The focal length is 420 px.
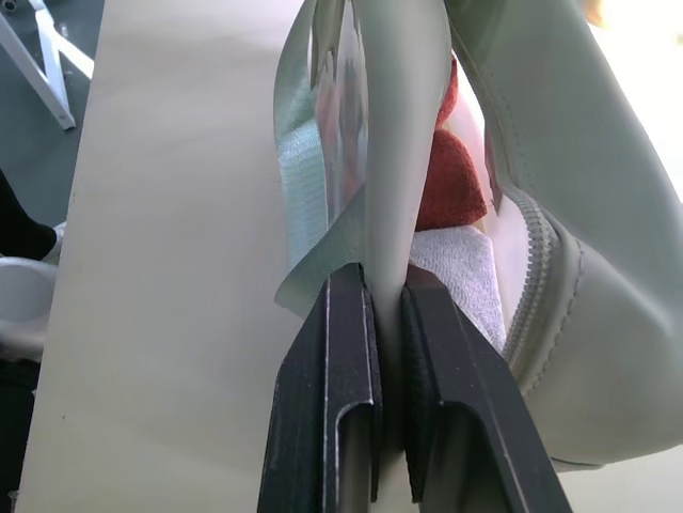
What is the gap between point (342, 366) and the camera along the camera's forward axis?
6.1 centimetres

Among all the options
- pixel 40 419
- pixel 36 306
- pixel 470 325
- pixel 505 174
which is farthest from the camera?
pixel 36 306

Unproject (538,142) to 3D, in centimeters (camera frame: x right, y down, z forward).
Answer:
(5.3, -2.9, 10.9)

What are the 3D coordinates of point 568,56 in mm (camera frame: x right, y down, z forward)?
(62, -53, 111)

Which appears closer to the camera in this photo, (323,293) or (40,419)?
(323,293)

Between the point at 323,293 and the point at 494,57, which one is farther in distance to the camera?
the point at 494,57

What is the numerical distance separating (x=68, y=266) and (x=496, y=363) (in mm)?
272

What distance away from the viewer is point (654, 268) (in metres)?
0.087

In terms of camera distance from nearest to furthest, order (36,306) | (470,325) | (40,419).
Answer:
(470,325) < (40,419) < (36,306)

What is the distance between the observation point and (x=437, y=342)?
0.063 meters

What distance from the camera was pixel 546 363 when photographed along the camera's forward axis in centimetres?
8.0

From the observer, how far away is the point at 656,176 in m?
0.097

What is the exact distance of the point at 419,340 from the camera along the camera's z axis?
2.53 inches

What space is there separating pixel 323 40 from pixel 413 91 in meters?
0.098

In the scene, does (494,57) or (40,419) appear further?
(40,419)

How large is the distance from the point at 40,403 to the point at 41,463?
2.9 centimetres

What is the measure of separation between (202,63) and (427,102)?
1.108ft

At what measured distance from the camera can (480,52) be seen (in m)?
0.118

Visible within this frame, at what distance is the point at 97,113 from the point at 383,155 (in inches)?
13.20

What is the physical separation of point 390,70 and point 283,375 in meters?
0.060

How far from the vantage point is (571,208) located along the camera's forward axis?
0.317 feet

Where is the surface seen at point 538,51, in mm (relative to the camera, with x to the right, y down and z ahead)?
(55, -55, 113)

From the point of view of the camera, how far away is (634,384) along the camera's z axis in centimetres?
8.3
